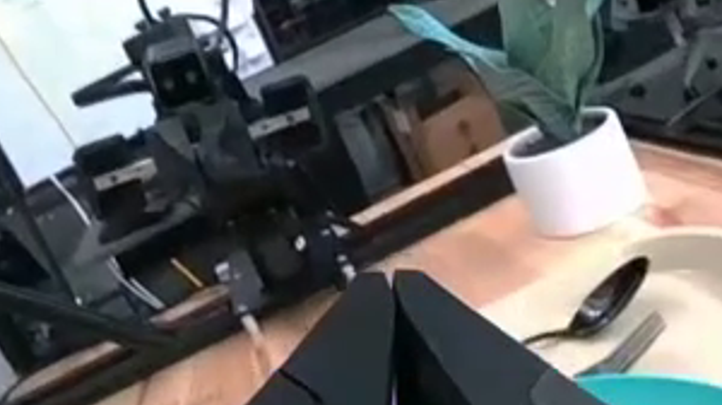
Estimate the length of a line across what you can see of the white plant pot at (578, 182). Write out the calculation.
Physical size ≈ 9.4 cm
Opposite edges: (520, 196), (632, 151)
Size in the image = √((632 − 520)² + (196 − 151)²) = 121 px
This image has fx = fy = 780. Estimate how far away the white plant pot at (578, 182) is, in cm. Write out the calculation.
Distance = focal length × physical size / size in the image = 780 × 9.4 / 121 = 60.6 cm
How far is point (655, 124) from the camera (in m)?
0.718
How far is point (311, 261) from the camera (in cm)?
75.6
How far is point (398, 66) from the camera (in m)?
1.139
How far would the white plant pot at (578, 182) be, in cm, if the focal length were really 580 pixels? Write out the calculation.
Distance = focal length × physical size / size in the image = 580 × 9.4 / 121 = 45.1 cm
